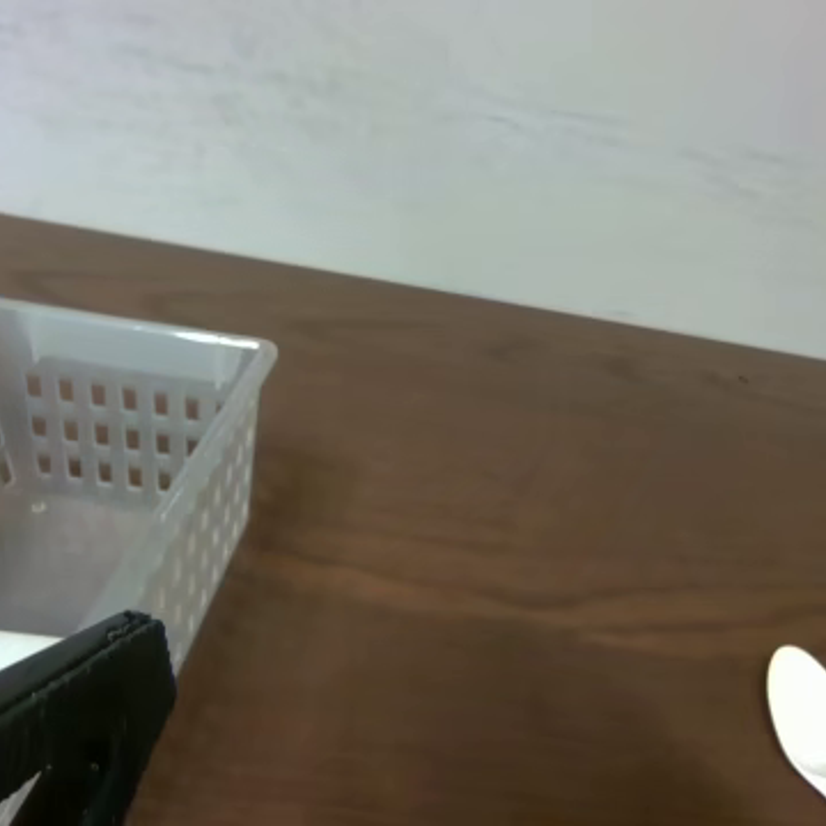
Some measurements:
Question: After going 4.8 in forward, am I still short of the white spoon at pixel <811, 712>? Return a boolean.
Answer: True

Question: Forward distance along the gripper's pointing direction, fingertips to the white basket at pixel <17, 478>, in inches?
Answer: 8.6 in.

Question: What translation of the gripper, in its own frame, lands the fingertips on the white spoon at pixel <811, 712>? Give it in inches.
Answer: 4.9 in to the right, 6.8 in down, 6.3 in forward.

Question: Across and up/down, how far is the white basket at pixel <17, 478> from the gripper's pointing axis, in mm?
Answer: 225 mm to the left, 96 mm down.

